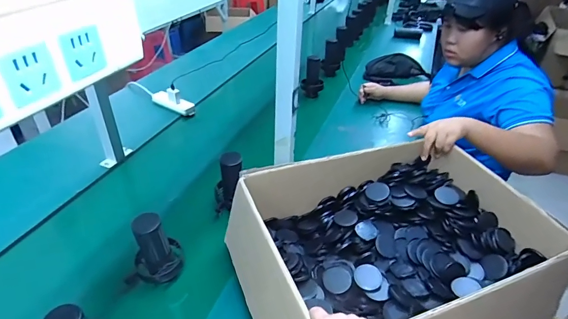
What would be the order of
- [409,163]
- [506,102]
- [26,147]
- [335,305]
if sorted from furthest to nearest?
[26,147]
[506,102]
[409,163]
[335,305]

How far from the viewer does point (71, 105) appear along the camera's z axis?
1827mm

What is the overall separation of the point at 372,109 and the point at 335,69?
0.392m

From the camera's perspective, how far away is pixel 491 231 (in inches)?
28.38

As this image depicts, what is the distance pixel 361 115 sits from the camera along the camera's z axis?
1.345 meters

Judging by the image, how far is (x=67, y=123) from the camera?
3.870 feet

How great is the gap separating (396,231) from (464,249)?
0.137 m

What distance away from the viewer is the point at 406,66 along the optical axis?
5.467 feet

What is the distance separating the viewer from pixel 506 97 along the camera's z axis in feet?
3.113

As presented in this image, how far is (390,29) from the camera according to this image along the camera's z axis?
2.311 meters

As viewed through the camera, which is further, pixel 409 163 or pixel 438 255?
pixel 409 163

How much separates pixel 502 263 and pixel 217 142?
93.2 cm

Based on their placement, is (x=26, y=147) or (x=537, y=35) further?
(x=537, y=35)

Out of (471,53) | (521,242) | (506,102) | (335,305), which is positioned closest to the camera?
(335,305)

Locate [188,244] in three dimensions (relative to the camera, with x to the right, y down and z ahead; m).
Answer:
(-0.249, 0.221, 0.916)

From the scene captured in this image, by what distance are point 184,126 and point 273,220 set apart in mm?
659

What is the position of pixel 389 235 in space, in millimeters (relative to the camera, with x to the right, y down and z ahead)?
(230, 165, 765)

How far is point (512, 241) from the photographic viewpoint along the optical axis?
28.50 inches

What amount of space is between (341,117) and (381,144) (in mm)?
222

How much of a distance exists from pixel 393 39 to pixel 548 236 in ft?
5.930

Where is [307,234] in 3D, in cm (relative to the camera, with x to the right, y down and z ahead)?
(5.2, 16.8, 79.2)

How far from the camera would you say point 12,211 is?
1.175m

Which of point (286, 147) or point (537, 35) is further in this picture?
point (537, 35)
